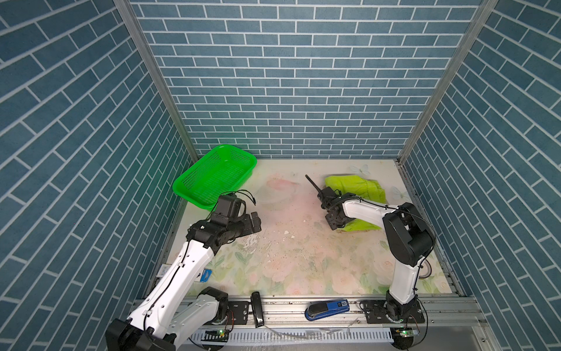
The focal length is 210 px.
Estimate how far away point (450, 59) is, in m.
0.87
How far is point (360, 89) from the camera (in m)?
0.96
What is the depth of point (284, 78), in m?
0.92
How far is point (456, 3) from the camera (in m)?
0.73
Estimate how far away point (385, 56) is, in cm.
85.9
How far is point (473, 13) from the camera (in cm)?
75.5
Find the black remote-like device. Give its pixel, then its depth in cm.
(256, 302), 75.0 cm
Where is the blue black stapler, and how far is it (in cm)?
(318, 309), 71.2 cm
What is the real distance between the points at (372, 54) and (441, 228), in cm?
80.2
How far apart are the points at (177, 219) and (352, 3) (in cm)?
115.0
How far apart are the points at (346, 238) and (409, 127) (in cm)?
67.2
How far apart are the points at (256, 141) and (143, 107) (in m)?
0.53
